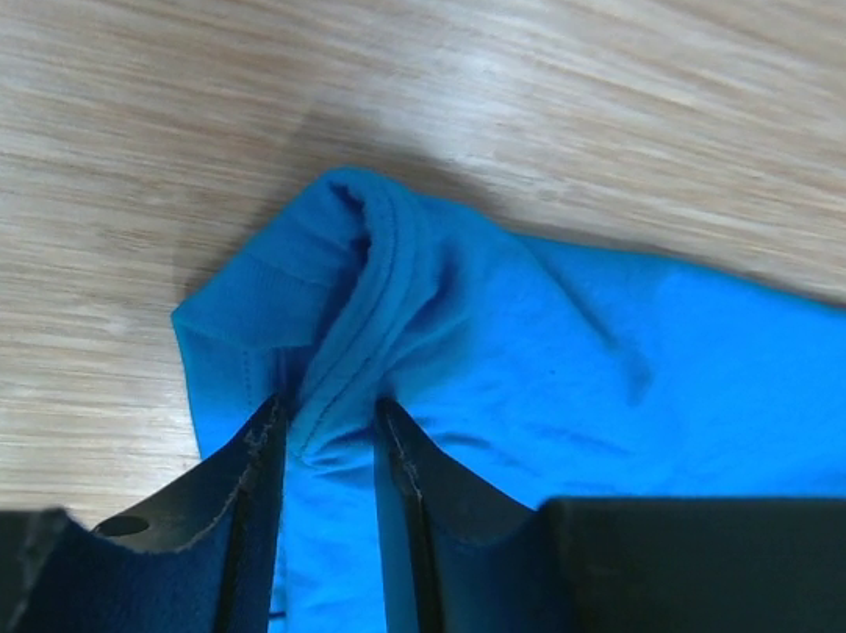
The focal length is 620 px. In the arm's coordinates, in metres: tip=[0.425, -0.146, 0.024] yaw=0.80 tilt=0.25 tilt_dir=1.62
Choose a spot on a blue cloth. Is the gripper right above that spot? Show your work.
Blue cloth: at (569, 371)
Spot straight below the gripper: (330, 400)
Error right in the image ≈ 0.064 m
Error up in the image ≈ 0.000 m
Image right, in the arm's axes = (cos(yaw), sin(yaw)) = (cos(0.80), sin(0.80)) = (0.697, 0.717)
Image up, in the arm's axes = (-sin(yaw), cos(yaw)) = (-0.717, 0.697)
Move = error right * image right + error up * image up = 0.064 * (0.697, 0.717) + 0.000 * (-0.717, 0.697) = (0.045, 0.046) m
Target = tip + move = (0.425, -0.146) + (0.045, 0.046) = (0.470, -0.100) m
Length of the move = sqrt(0.045^2 + 0.046^2) = 0.064 m
Lined up (within 0.02 m)? 0.064 >= 0.02, so no
